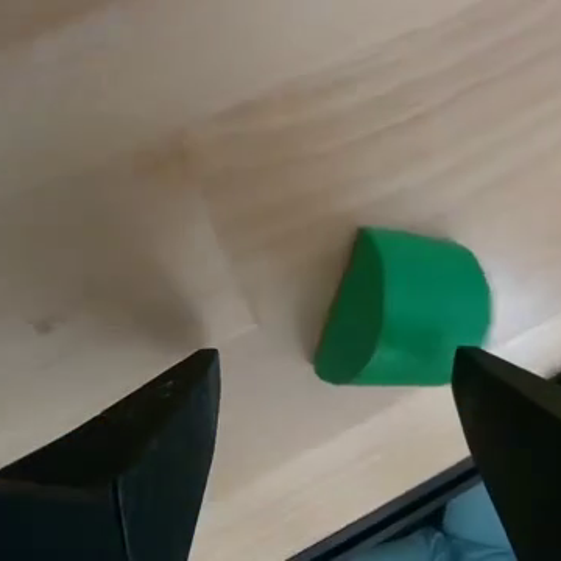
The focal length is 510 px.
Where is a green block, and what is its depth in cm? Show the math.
Location: (412, 301)
Edges: (333, 301), (488, 329)
Apparent span = √((488 − 333)² + (329 − 301)²) = 158 px
True span ≈ 3.6 cm
Distance from the camera = focal length × true span / apparent span = 510 × 3.6 / 158 = 11.6 cm
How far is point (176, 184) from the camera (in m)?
0.096
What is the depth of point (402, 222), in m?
0.119
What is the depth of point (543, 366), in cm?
16.8
